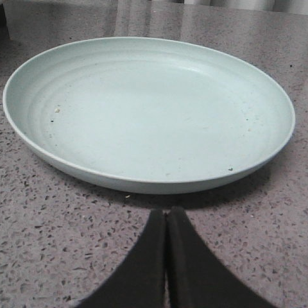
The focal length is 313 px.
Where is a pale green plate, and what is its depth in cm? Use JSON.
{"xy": [148, 109], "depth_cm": 25.3}
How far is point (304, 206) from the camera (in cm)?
19.0
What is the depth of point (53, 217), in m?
0.165
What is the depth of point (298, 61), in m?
0.382
